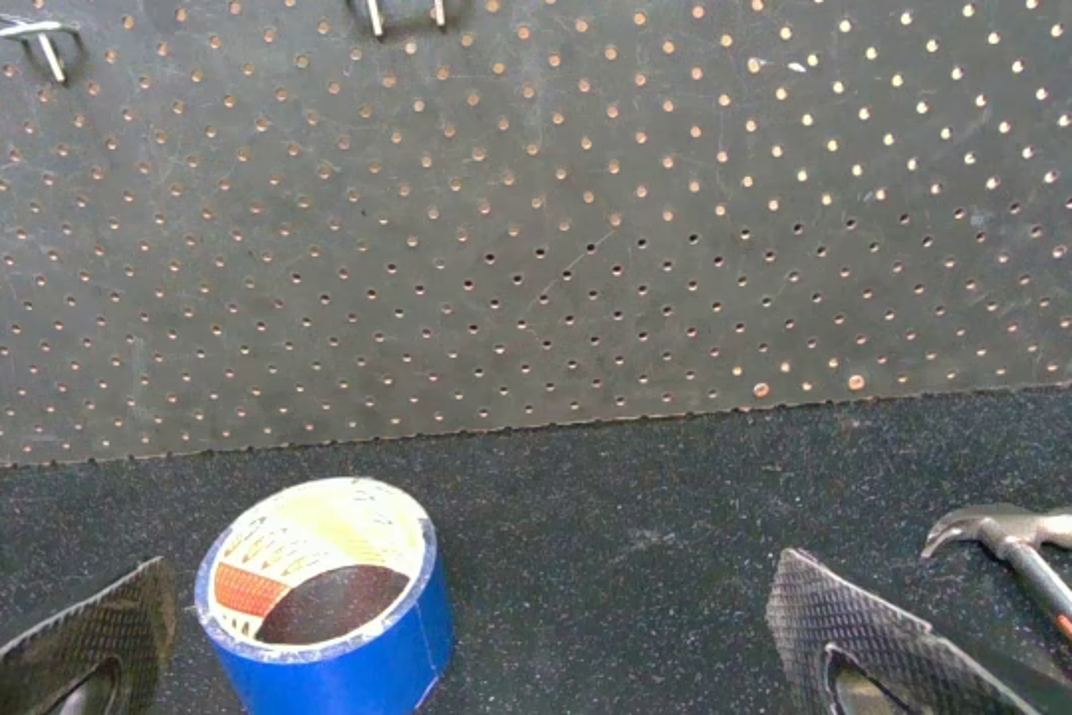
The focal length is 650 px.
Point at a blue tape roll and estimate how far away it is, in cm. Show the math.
Location: (368, 672)
Edges: (195, 596), (445, 596)
Apparent size = 445 - 195 = 250 px
Actual size ≈ 9.0 cm
Distance from the camera = focal length · actual size / apparent size = 650 · 9.0 / 250 = 23.4 cm
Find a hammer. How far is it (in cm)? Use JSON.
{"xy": [1013, 529], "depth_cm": 25.9}
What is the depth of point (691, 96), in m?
0.30
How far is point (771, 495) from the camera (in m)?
0.31
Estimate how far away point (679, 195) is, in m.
0.32
